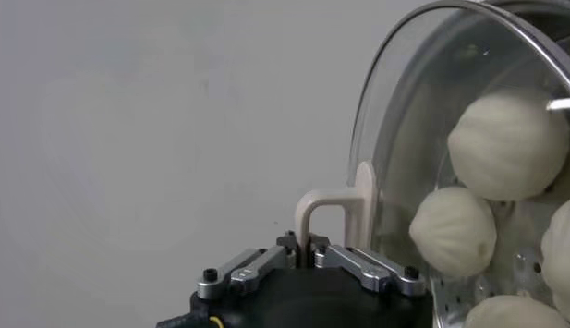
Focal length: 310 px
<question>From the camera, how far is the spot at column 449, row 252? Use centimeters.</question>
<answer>roughly 24.0 cm</answer>
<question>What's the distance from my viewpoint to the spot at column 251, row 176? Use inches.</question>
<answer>roughly 20.5 in</answer>
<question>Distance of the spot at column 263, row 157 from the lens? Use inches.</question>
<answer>roughly 20.5 in</answer>
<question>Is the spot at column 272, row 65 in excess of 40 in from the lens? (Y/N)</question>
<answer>N</answer>
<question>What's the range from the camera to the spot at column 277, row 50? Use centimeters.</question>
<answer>roughly 51.2 cm</answer>
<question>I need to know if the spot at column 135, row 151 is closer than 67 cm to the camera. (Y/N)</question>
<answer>Y</answer>
